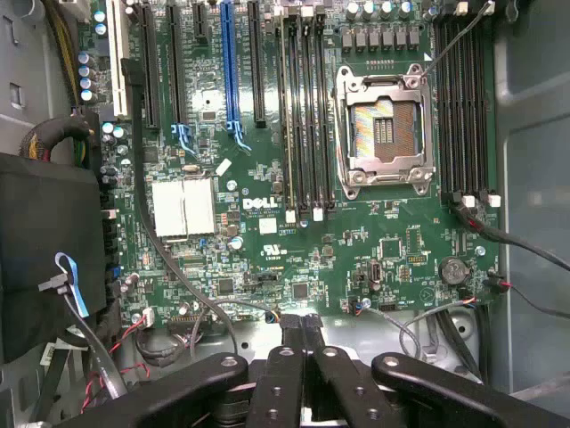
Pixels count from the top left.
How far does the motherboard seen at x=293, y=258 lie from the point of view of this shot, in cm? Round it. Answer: The camera is 28 cm from the motherboard seen at x=293, y=258.
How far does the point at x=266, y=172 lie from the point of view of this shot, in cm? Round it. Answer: The camera is 28 cm from the point at x=266, y=172.
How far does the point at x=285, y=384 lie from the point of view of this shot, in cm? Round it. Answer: The camera is 9 cm from the point at x=285, y=384.
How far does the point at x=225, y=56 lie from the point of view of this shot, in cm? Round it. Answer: The camera is 27 cm from the point at x=225, y=56.
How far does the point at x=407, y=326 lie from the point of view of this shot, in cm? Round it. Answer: The camera is 29 cm from the point at x=407, y=326.
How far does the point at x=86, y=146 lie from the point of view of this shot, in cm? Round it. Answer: The camera is 26 cm from the point at x=86, y=146.
